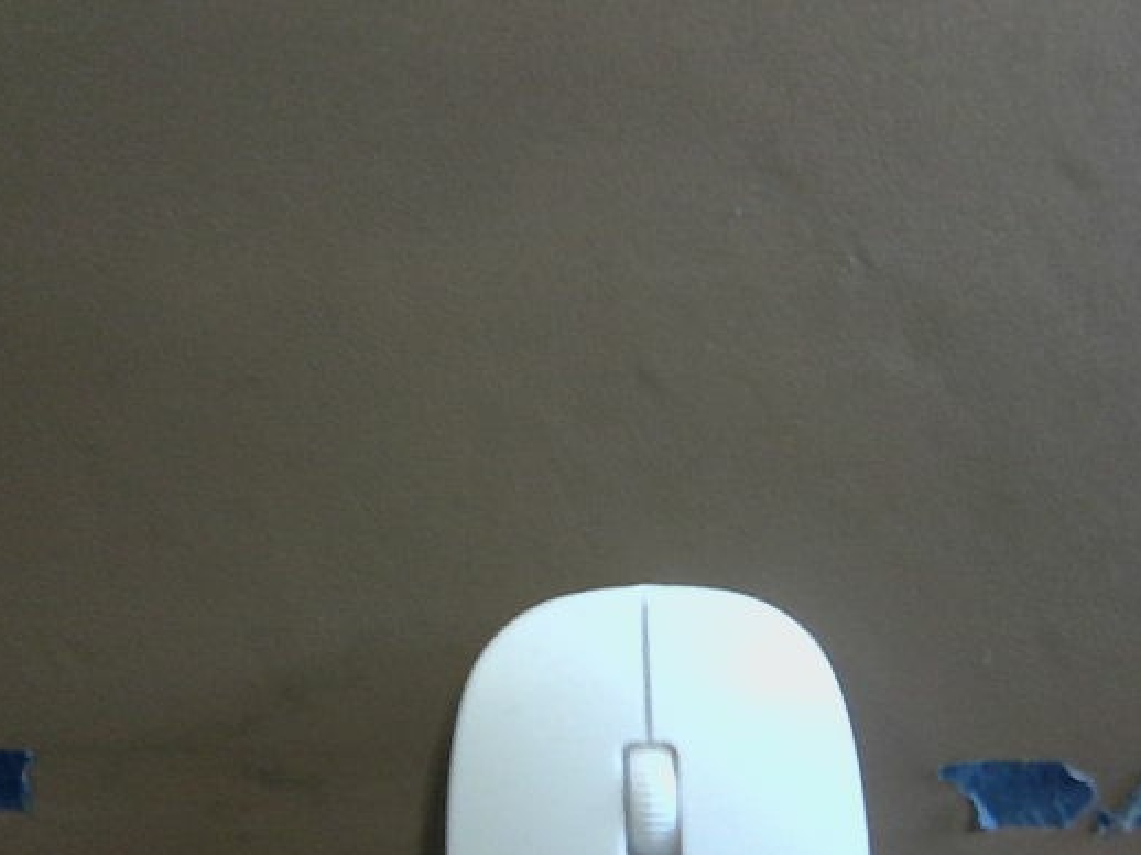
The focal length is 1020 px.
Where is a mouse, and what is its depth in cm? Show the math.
Position in the image: (657, 845)
Opposite edges: (448, 794), (862, 794)
Apparent size = 862 - 448 = 414 px
Actual size ≈ 5.6 cm
Distance from the camera = focal length * actual size / apparent size = 1020 * 5.6 / 414 = 13.8 cm
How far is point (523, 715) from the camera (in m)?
0.140
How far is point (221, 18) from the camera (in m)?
0.156
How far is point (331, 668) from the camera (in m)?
0.159
